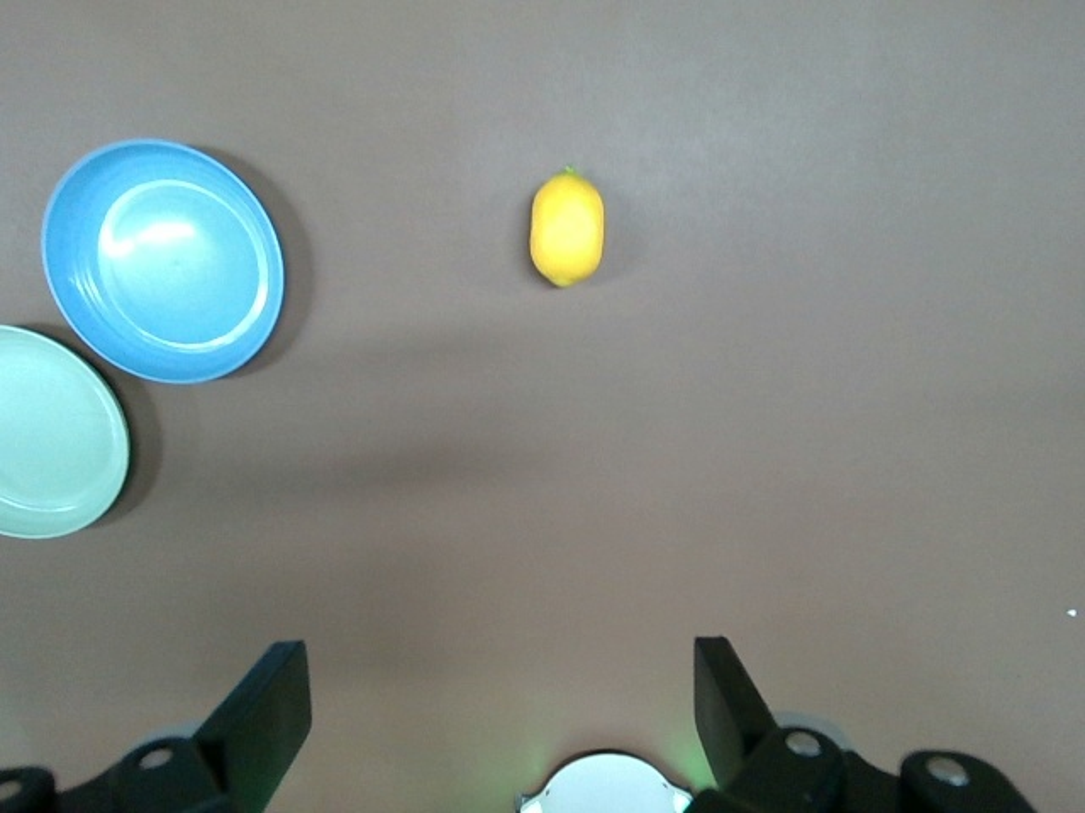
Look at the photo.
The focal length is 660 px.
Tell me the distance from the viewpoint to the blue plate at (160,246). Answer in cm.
Depth: 55 centimetres.
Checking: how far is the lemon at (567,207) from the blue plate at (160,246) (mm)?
Approximately 346 millimetres.
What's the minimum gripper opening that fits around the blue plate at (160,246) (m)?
About 0.19 metres, judging by the image.
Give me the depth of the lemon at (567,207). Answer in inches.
It's roughly 20 inches from the lens.
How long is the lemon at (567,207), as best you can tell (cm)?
It comes to about 9 centimetres.
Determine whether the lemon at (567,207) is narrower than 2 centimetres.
no
